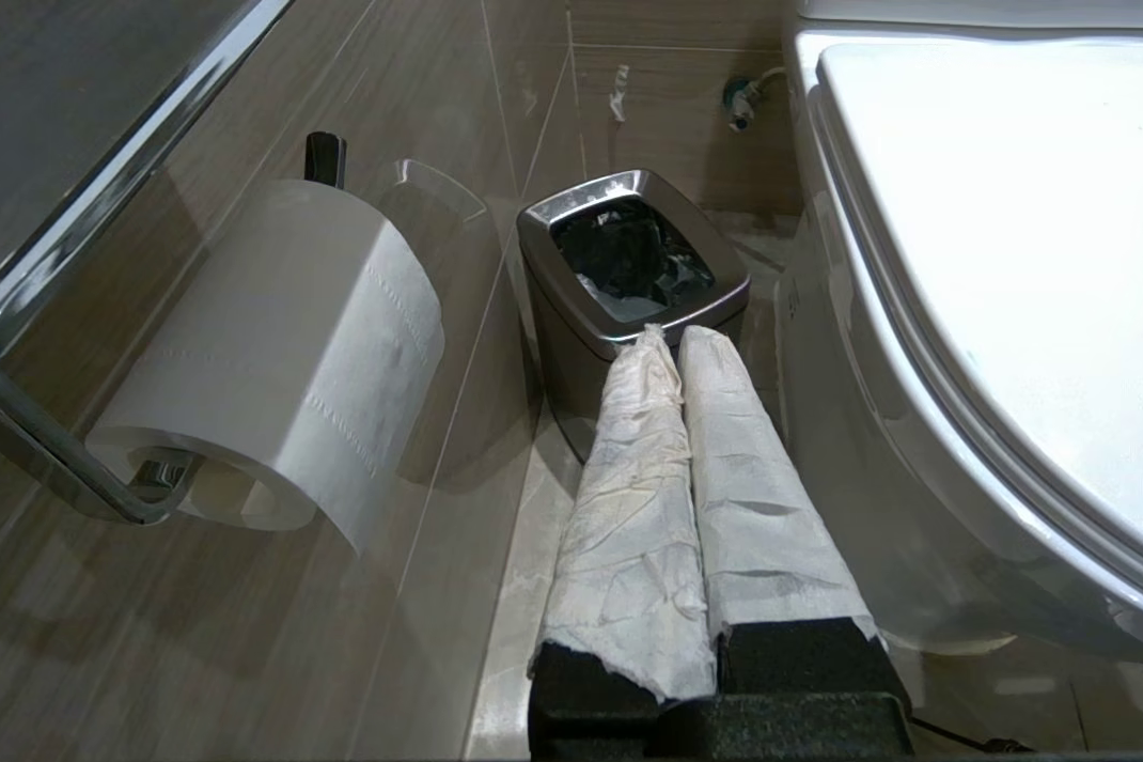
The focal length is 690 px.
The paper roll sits 20cm from the camera.
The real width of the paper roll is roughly 9cm.
